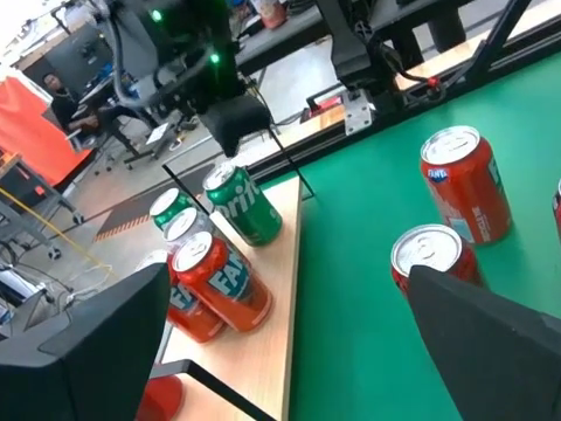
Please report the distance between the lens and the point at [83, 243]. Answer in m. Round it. 3.63 m
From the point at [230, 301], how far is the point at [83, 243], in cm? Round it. 375 cm
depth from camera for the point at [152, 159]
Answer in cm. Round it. 427 cm
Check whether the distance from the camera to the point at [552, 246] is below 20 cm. nope
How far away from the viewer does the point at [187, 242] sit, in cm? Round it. 42 cm
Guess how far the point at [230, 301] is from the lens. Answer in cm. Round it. 41 cm
